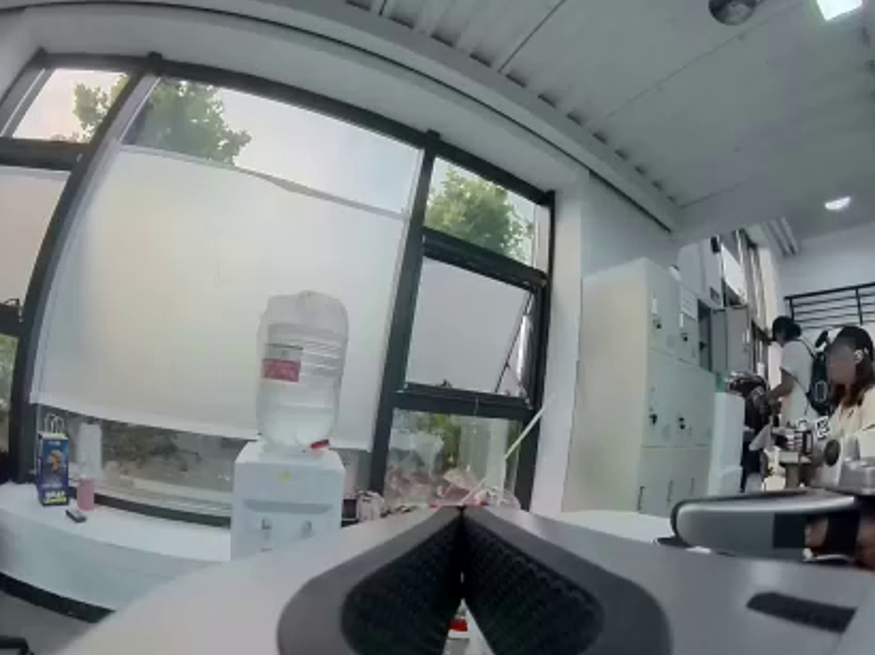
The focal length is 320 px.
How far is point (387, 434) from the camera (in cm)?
143.0
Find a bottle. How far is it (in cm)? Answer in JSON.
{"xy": [301, 338], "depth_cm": 84.0}
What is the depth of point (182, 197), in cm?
112.6
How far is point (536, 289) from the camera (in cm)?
198.1
